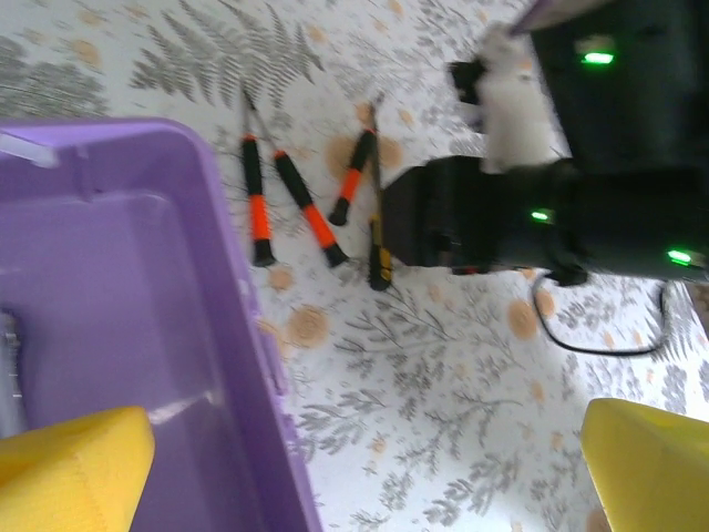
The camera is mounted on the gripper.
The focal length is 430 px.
How much more forward travel do the fingers need to be level with the loose screwdrivers at [305, 211]? Give it in centimeters. No need to be exact. Answer: 23 centimeters
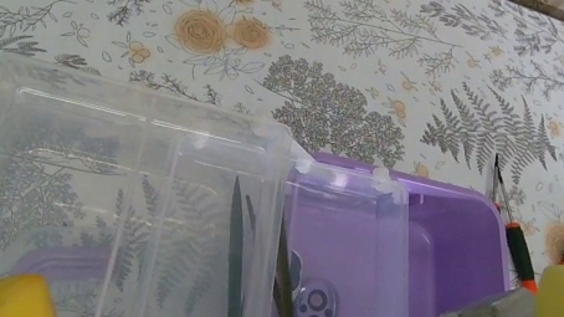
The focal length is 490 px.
How much more forward travel do the fingers need to be level with the lid at [132, 229]? Give it in centimeters. No need to be exact. Answer: 17 centimeters
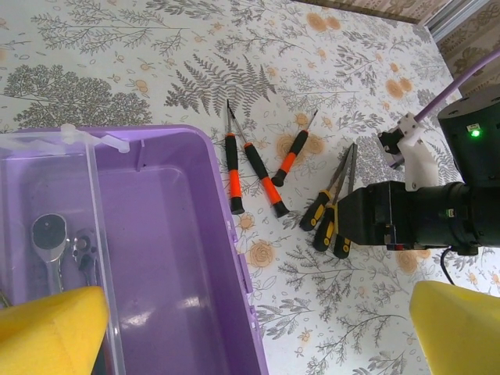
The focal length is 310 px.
How much more forward travel do the fingers need to be level with the case at [243, 273]? Give it in centimeters. No need to be exact. Answer: 12 centimeters
